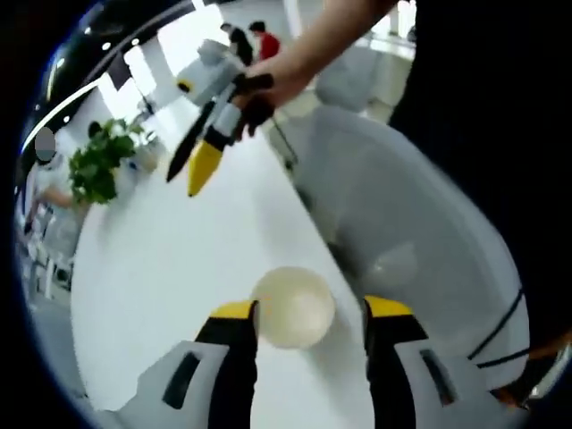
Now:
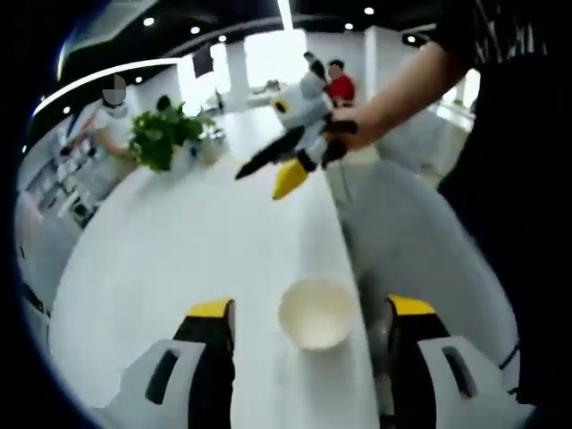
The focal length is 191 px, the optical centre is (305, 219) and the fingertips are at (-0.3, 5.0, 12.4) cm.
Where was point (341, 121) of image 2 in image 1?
[254, 79]
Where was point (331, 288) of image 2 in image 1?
[299, 275]
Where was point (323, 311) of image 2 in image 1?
[298, 302]
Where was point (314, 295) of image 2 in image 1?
[284, 287]
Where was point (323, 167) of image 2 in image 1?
[251, 134]
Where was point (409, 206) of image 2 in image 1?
[362, 151]
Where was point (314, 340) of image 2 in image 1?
[294, 337]
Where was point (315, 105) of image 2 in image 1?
[222, 71]
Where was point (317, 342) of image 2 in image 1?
[299, 338]
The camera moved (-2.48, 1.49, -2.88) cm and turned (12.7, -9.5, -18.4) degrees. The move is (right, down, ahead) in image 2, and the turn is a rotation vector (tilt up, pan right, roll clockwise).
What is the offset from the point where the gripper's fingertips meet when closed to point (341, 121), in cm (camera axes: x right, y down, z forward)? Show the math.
Match in image 1: (254, 79)
Lens distortion: too large to triangulate
Depth by eye ≈ 23.5 cm
Right of the camera ≈ 5.0 cm
Down from the camera ≈ -13.5 cm
Offset = (right, down, depth) - fingertips = (5.0, -13.5, 23.5) - (-0.3, 5.0, 12.4) = (5.3, -18.5, 11.1) cm
If I closed now, would that point be between the fingertips? no
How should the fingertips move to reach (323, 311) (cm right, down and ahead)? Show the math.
Match in image 1: (298, 302)
Lens distortion: small
Corrected for the turn = (298, 302) rotated by (-12.7, 9.5, 18.4) degrees = (294, 355)
Shift in y = 355 - 311 = 44 px
Pixels from centre = 355 - 219 = 136 px
Depth = (focal length × move down - pixels from centre × move ahead) / shift = (191 × 1.49 - 136 × (-2.88)) / 44 = (284.59 - (-391.68)) / 44 = 676.27 / 44 = 15.4 cm
Right of the camera ≈ 1.7 cm
Down from the camera ≈ 8.1 cm
Offset = (right, down, depth) - fingertips = (1.7, 8.1, 15.4) - (-0.3, 5.0, 12.4) = (2.0, 3.1, 3.0) cm
If I closed now, would that point be between the fingertips? no
